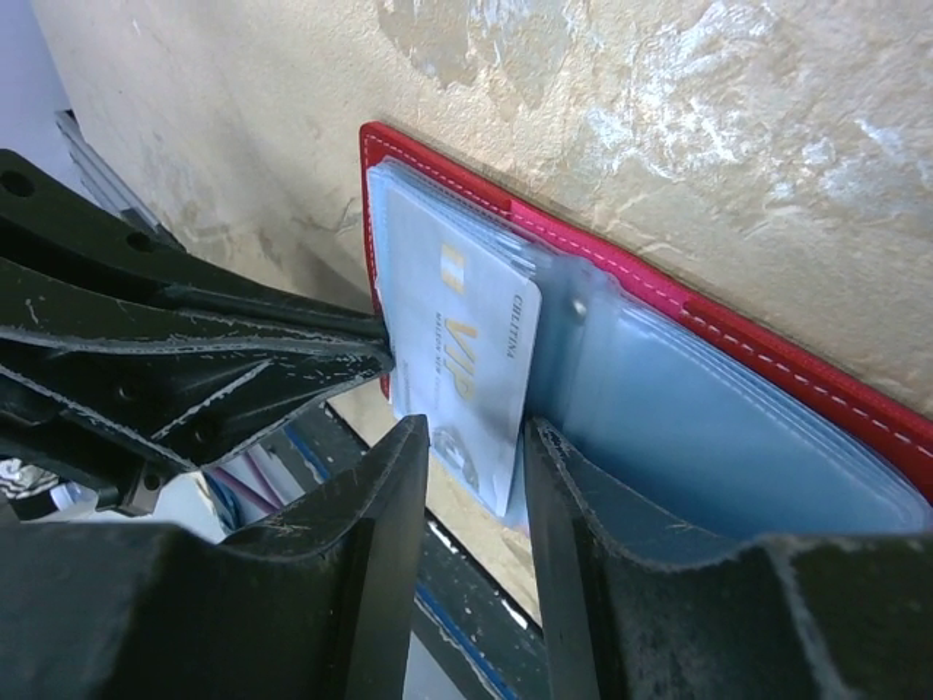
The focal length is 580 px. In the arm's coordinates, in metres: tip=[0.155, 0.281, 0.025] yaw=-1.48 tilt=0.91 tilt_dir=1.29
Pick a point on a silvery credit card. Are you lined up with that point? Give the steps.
Silvery credit card: at (461, 309)
Where the gripper would land if it went straight down: (486, 420)
Offset right in the picture: about -0.008 m
Offset up in the picture: about 0.031 m
Picture right, in the arm's axes = (cos(yaw), sin(yaw)) = (cos(-1.48), sin(-1.48)) = (0.091, -0.996)
Picture up, in the arm's axes = (-sin(yaw), cos(yaw)) = (0.996, 0.091)
Move = offset right * picture right + offset up * picture up = -0.008 * (0.091, -0.996) + 0.031 * (0.996, 0.091) = (0.030, 0.011) m
New position = tip + move = (0.155, 0.281) + (0.030, 0.011) = (0.185, 0.292) m
Distance to move = sqrt(0.030^2 + 0.011^2) = 0.032 m
Lined up (within 0.02 m)? 0.032 >= 0.02, so no
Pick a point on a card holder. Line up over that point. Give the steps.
Card holder: at (773, 390)
Where the gripper would land if it went straight down: (486, 420)
Offset right in the picture: about 0.063 m
Offset up in the picture: about 0.043 m
Picture right, in the arm's axes = (cos(yaw), sin(yaw)) = (cos(-1.48), sin(-1.48)) = (0.091, -0.996)
Picture up, in the arm's axes = (-sin(yaw), cos(yaw)) = (0.996, 0.091)
Move = offset right * picture right + offset up * picture up = 0.063 * (0.091, -0.996) + 0.043 * (0.996, 0.091) = (0.049, -0.059) m
New position = tip + move = (0.155, 0.281) + (0.049, -0.059) = (0.204, 0.222) m
Distance to move = sqrt(0.049^2 + (-0.059)^2) = 0.077 m
Already lined up (within 0.02 m)? 0.077 >= 0.02, so no
